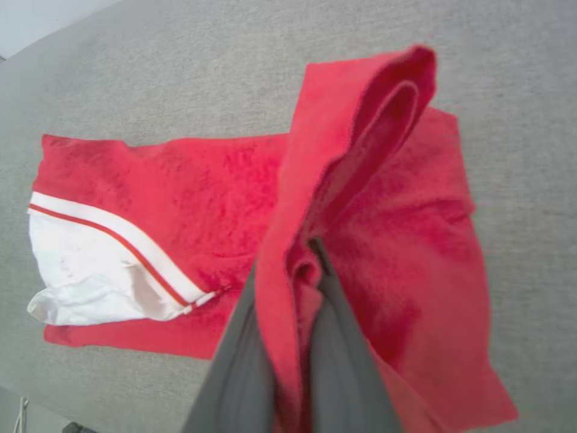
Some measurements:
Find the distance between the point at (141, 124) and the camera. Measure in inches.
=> 10.4
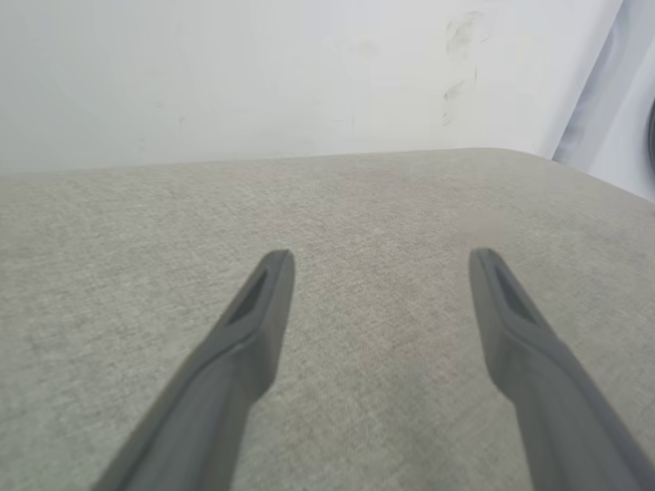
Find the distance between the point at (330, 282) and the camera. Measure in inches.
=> 7.2
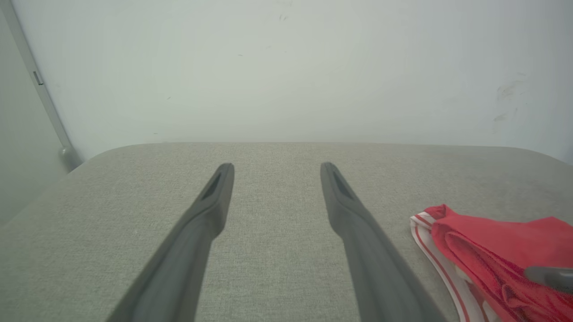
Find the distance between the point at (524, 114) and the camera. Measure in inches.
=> 28.6
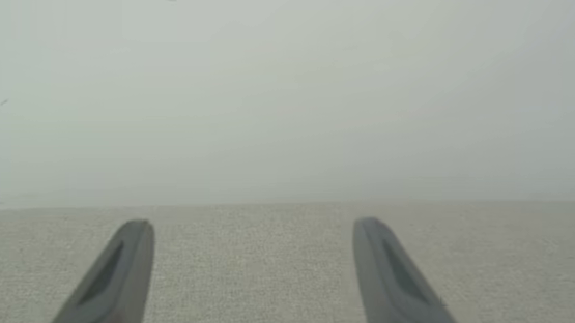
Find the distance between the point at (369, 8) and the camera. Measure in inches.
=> 23.6
